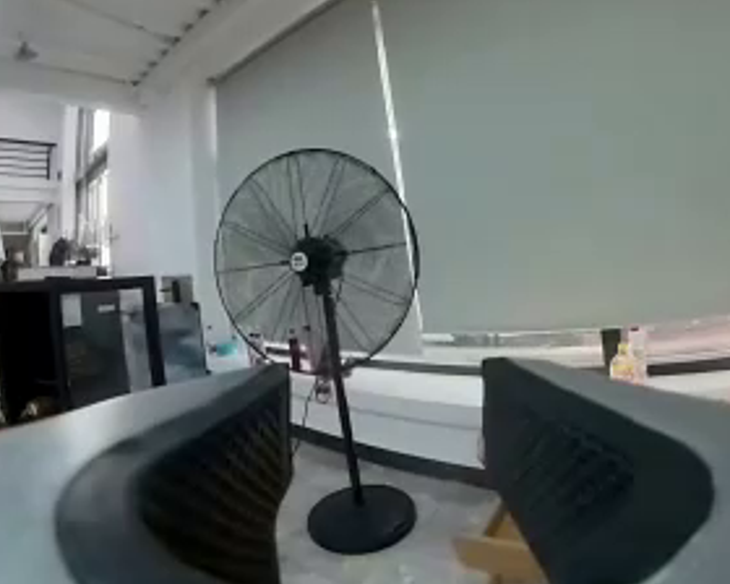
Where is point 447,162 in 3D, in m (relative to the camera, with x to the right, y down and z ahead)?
(0.372, -0.571, 1.682)

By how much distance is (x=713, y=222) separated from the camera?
1.074 meters

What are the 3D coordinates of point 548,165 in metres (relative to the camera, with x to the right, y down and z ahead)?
(0.729, -0.471, 1.401)

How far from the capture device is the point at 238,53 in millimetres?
2467

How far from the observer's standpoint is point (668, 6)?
0.947 m

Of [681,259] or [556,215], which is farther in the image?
[556,215]

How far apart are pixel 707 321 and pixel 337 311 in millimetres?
1354

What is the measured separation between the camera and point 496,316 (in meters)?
1.675

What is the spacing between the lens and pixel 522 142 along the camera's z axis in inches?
56.87

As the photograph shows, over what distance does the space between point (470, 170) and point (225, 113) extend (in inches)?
83.93

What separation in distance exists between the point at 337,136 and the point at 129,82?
270.8 cm

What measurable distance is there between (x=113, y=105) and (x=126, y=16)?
122.9 cm

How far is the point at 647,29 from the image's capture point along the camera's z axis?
102.3cm

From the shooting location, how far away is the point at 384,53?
1.770 m

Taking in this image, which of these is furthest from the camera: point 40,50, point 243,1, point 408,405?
point 40,50

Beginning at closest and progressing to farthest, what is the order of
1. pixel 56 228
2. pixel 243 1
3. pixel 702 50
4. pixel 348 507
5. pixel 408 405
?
pixel 702 50 → pixel 348 507 → pixel 408 405 → pixel 243 1 → pixel 56 228

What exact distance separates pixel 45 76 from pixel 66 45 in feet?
1.656

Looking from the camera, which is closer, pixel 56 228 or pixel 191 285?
pixel 191 285

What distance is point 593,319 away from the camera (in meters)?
1.418

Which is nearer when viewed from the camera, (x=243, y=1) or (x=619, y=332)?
(x=619, y=332)

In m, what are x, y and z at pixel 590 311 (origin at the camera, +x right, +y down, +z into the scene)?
(0.858, 0.110, 1.420)

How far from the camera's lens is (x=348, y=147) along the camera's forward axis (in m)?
2.033

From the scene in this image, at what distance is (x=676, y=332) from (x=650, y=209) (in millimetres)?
535
